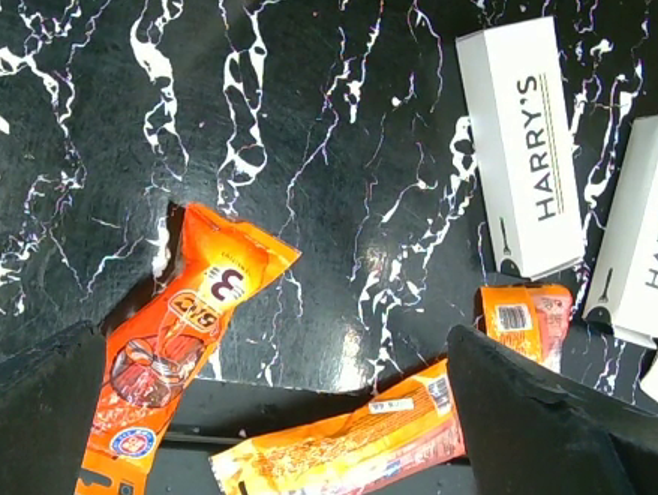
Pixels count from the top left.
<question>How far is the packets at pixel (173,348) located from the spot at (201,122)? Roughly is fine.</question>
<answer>131 millimetres</answer>
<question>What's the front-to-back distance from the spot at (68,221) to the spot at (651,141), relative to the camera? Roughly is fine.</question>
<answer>155 millimetres</answer>
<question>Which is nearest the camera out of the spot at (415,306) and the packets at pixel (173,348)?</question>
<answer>the packets at pixel (173,348)</answer>
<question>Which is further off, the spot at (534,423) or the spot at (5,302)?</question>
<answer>the spot at (5,302)</answer>
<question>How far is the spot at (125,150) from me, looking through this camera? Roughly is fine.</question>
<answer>319 millimetres</answer>
